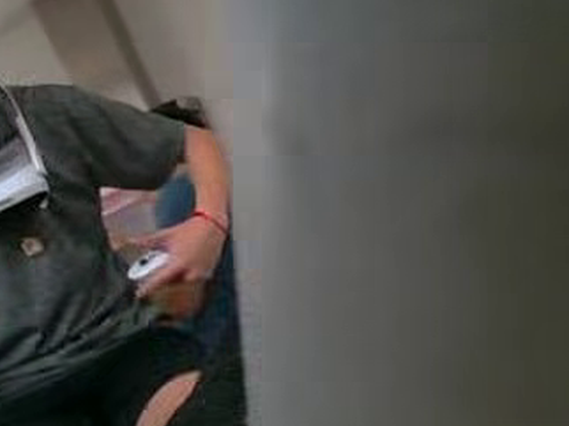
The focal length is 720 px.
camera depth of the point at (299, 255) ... 5.5 cm
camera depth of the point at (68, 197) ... 103.0 cm
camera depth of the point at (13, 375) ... 102.1 cm
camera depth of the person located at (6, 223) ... 102.1 cm
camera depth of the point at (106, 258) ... 104.1 cm
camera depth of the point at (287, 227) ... 5.6 cm
